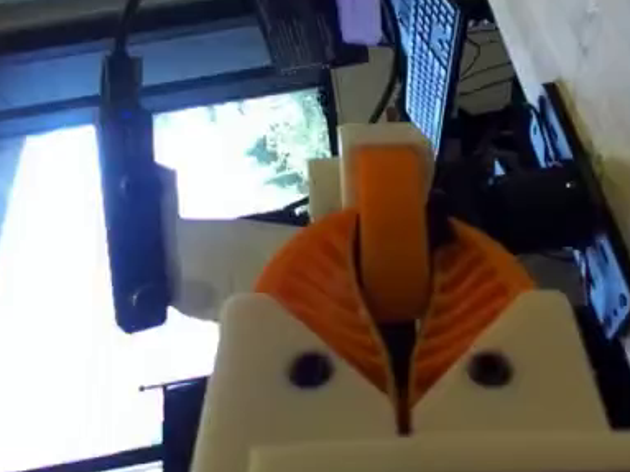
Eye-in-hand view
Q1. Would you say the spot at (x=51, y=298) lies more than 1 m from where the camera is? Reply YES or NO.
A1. YES

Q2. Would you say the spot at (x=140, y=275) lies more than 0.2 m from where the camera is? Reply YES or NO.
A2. YES

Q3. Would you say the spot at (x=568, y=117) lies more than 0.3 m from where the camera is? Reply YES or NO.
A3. YES

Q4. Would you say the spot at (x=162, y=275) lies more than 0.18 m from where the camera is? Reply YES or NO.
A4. YES

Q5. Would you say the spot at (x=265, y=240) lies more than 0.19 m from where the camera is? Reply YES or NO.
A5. YES

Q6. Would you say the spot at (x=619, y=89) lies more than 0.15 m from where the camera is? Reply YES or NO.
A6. YES

